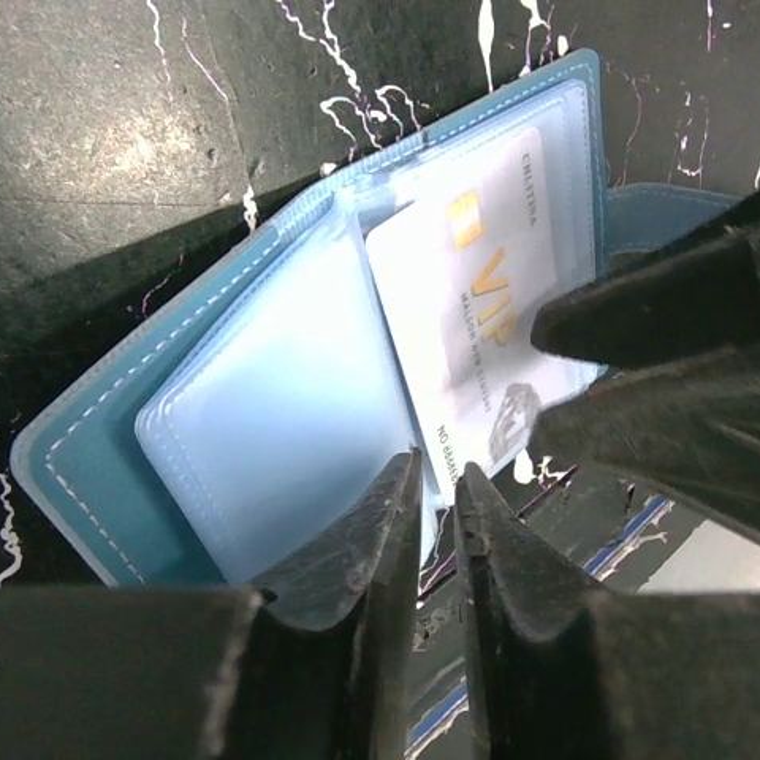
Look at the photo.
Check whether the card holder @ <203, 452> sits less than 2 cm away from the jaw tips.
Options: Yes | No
No
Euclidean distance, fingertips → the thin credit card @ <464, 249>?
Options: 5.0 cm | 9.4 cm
5.0 cm
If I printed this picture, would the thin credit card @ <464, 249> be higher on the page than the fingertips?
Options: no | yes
yes
